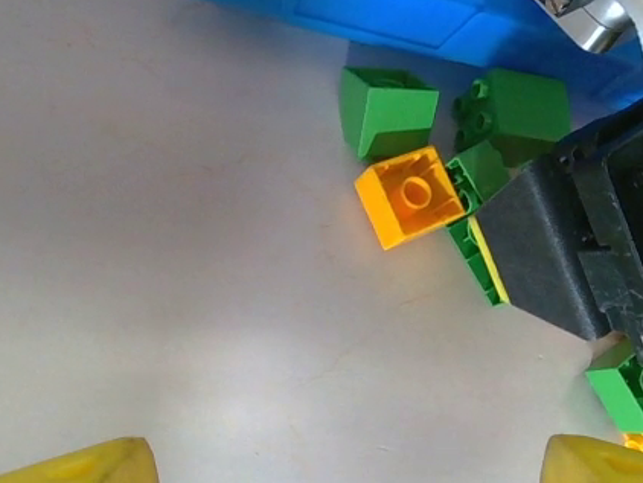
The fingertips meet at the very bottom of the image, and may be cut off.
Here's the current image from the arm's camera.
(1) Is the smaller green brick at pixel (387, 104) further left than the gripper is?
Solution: No.
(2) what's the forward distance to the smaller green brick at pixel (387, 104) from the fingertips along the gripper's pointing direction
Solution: About 171 mm.
